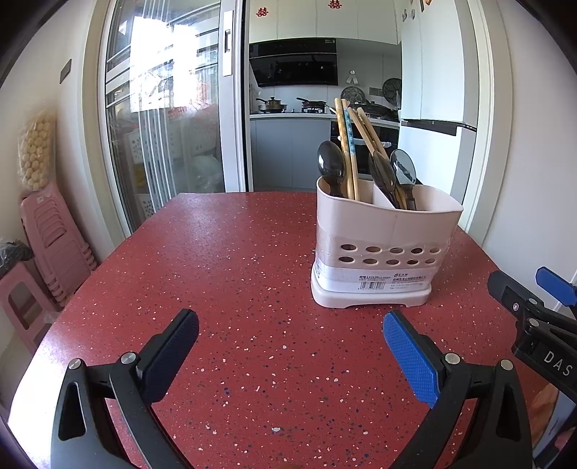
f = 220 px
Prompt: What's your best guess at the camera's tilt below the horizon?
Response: 30°

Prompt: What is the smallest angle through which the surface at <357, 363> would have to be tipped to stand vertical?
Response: 90°

